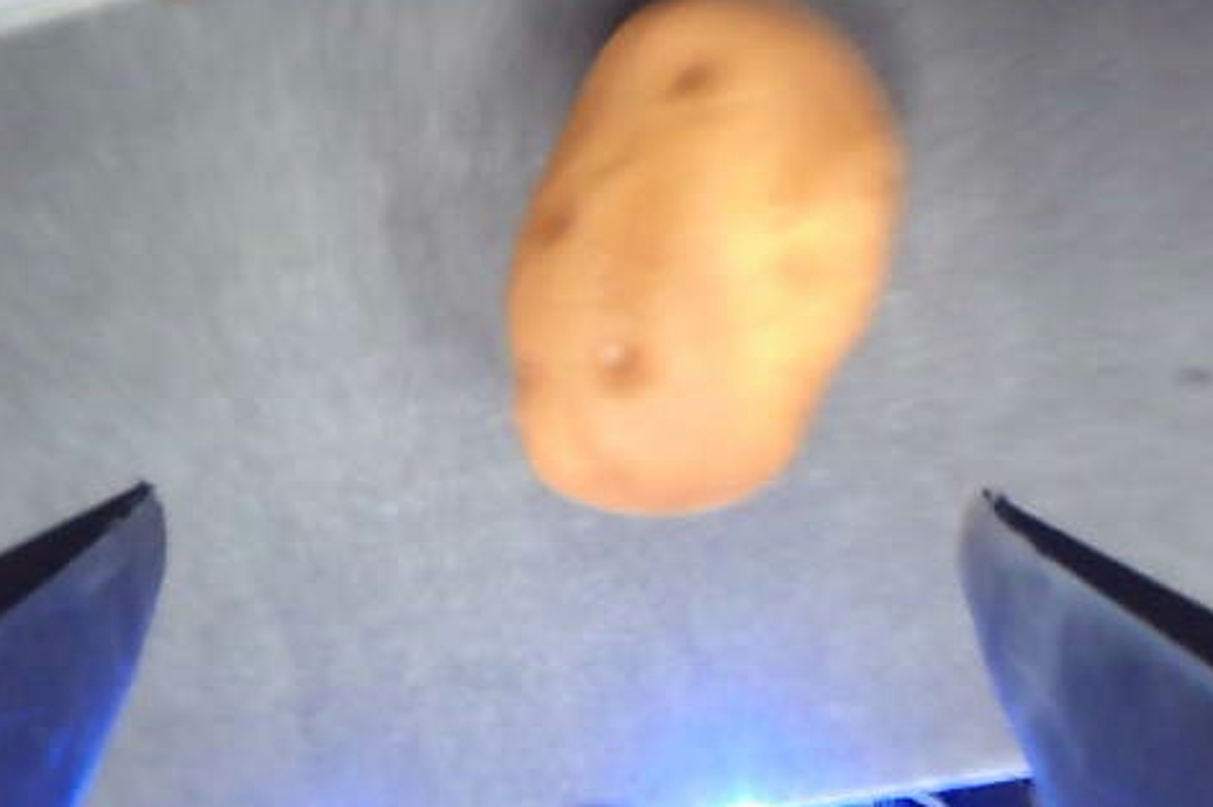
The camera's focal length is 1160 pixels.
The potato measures 6.1 cm across.
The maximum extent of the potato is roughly 9.3 cm.
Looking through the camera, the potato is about 19.1 cm away.
